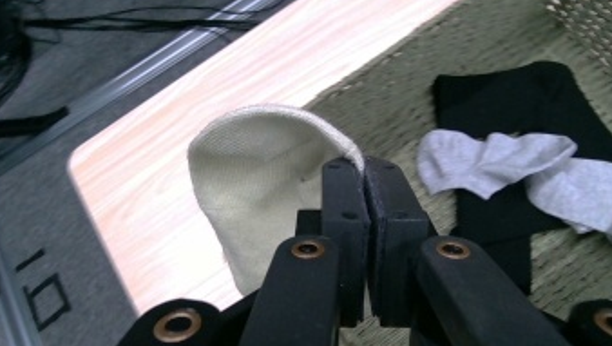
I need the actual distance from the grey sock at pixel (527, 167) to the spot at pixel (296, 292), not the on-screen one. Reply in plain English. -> ~34.1 centimeters
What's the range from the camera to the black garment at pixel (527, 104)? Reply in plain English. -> The camera is 39.4 centimeters from the black garment at pixel (527, 104).
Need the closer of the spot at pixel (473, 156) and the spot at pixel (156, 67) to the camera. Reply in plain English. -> I'd say the spot at pixel (473, 156).
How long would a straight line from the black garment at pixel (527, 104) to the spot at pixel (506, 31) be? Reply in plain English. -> Estimated: 8.7 centimeters.
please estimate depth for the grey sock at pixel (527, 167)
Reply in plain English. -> 33.8 centimeters, roughly.
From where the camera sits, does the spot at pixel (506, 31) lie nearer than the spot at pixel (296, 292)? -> no
